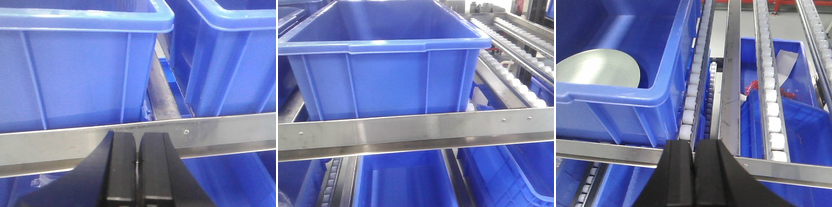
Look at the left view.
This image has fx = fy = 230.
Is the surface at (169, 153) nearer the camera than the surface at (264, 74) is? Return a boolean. true
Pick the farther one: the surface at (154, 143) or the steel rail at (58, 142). That's the steel rail at (58, 142).
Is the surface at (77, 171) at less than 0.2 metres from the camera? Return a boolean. true
